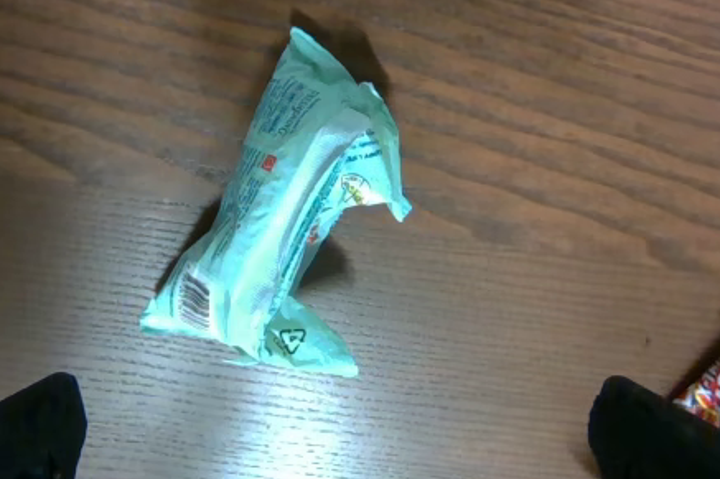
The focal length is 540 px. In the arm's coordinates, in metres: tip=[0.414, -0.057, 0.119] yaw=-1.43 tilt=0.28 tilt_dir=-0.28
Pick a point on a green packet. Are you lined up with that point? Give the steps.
Green packet: at (320, 150)
Where the gripper would land: (302, 273)
Offset right in the picture ~ 0.006 m
Offset up in the picture ~ 0.040 m
Picture right, in the arm's axes = (cos(yaw), sin(yaw)) = (cos(-1.43), sin(-1.43)) = (0.140, -0.990)
Picture up, in the arm's axes = (-sin(yaw), cos(yaw)) = (0.990, 0.140)
Move = offset right * picture right + offset up * picture up = 0.006 * (0.140, -0.990) + 0.040 * (0.990, 0.140) = (0.040, 0.000) m
New position = tip + move = (0.414, -0.057) + (0.040, 0.000) = (0.454, -0.057) m
Distance to move = sqrt(0.040**2 + 0.000**2) = 0.040 m
Lined up (within 0.02 m)? 0.040 >= 0.02, so no
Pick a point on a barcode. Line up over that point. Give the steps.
Barcode: at (191, 288)
Where the gripper would land: (302, 273)
Offset right in the picture ~ -0.036 m
Offset up in the picture ~ -0.008 m
Picture right, in the arm's axes = (cos(yaw), sin(yaw)) = (cos(-1.43), sin(-1.43)) = (0.140, -0.990)
Picture up, in the arm's axes = (-sin(yaw), cos(yaw)) = (0.990, 0.140)
Move = offset right * picture right + offset up * picture up = -0.036 * (0.140, -0.990) + (-0.008) * (0.990, 0.140) = (-0.013, 0.035) m
New position = tip + move = (0.414, -0.057) + (-0.013, 0.035) = (0.401, -0.022) m
Distance to move = sqrt((-0.013)**2 + 0.035**2) = 0.037 m
Lined up to begin with (within 0.02 m)? 0.037 >= 0.02, so no
